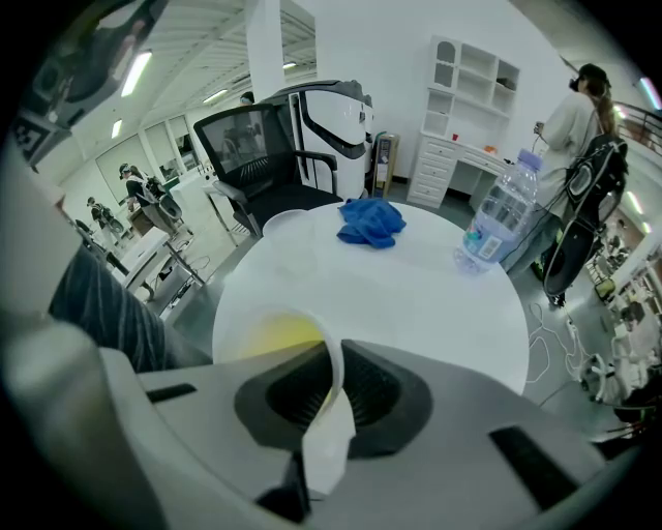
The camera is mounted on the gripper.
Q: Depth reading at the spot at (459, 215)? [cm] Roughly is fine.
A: I'd say 150 cm.
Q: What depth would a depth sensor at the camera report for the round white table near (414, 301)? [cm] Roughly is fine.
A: Around 19 cm.
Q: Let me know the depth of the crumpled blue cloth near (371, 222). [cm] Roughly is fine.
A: 24 cm from the camera.
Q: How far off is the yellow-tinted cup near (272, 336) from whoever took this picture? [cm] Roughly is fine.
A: Its depth is about 12 cm.
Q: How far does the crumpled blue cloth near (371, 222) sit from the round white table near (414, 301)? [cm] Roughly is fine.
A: That's roughly 14 cm.
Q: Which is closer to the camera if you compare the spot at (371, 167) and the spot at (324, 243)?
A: The spot at (324, 243) is closest.
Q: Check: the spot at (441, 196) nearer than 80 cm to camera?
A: no
